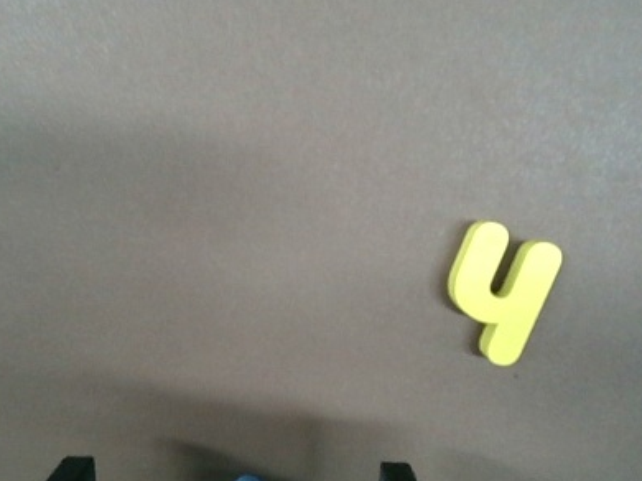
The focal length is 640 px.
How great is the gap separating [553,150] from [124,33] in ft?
0.368

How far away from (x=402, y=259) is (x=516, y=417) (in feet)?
0.177

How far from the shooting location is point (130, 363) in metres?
0.170

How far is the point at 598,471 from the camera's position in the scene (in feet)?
0.583

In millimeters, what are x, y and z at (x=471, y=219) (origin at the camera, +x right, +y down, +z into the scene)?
(39, -5, 168)

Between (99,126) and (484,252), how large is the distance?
0.103 m

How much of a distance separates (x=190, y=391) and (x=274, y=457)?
30mm

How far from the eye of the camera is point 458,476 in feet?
0.580

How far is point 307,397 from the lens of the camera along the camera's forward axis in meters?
0.173

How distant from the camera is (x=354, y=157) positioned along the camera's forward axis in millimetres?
165

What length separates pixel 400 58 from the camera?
0.531 ft

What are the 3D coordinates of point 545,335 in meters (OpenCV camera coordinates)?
(0.059, 0.025, 0.172)

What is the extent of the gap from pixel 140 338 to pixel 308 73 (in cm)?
8.3

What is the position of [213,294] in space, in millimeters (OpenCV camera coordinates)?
(-29, 14, 168)

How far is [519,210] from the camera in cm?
16.8

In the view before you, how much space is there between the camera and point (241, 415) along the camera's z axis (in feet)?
0.568

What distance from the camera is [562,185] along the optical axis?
0.548 ft
